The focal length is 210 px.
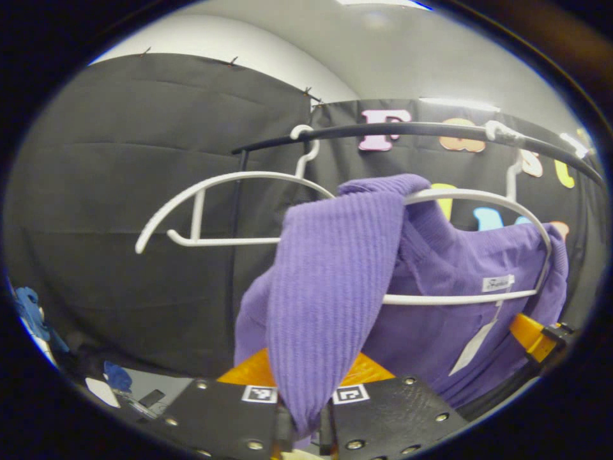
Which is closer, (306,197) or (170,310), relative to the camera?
(170,310)

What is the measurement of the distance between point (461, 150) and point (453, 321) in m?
1.061

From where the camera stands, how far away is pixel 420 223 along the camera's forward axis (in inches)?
4.78

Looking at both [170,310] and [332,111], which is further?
[332,111]

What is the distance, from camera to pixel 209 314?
82.0 cm

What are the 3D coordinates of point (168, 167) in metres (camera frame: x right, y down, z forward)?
(-0.563, -0.295, 0.662)

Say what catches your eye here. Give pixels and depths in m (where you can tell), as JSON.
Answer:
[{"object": "white hanger", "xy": [478, 195]}, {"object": "purple ribbed garment", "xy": [331, 281], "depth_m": 0.075}, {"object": "black rail", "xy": [401, 128], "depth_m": 0.187}]

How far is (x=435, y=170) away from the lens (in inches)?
32.93

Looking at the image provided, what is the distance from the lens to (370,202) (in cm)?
8.5

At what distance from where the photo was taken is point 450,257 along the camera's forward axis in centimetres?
13.4

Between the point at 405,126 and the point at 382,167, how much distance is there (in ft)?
2.948

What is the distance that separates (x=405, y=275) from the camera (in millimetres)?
132

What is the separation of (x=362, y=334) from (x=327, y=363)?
2.0cm

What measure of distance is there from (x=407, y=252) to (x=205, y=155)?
0.925 metres

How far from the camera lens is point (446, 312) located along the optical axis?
13.6cm

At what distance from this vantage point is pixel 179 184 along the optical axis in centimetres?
70.5

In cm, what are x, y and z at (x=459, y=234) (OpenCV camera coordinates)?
(14.0, 0.4, 14.8)

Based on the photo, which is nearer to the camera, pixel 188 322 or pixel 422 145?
pixel 188 322
